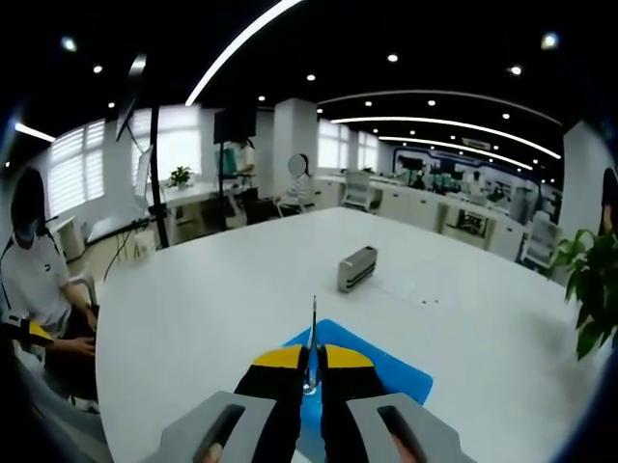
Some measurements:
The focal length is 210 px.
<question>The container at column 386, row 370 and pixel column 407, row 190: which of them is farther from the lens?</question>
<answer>Pixel column 407, row 190</answer>
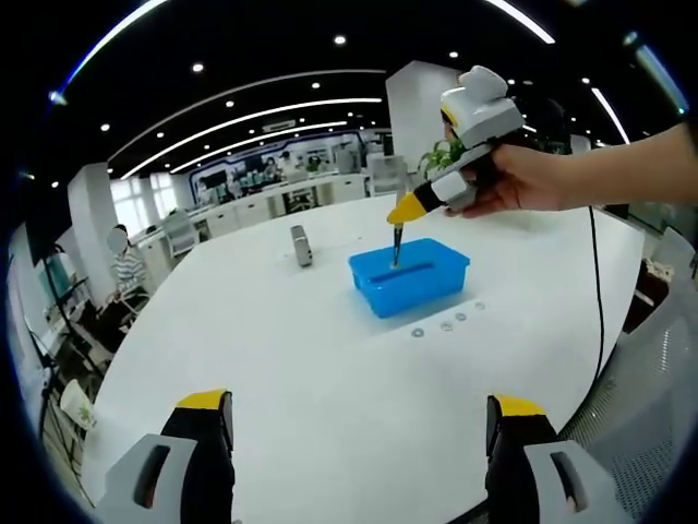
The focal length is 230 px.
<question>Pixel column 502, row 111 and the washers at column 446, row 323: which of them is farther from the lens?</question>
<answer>The washers at column 446, row 323</answer>
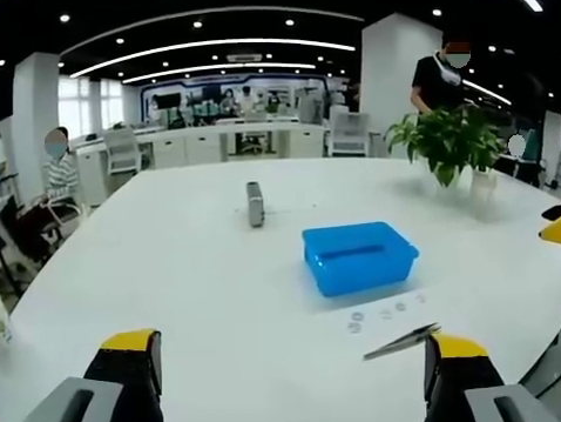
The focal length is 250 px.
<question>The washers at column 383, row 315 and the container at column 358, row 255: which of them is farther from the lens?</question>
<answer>The container</answer>
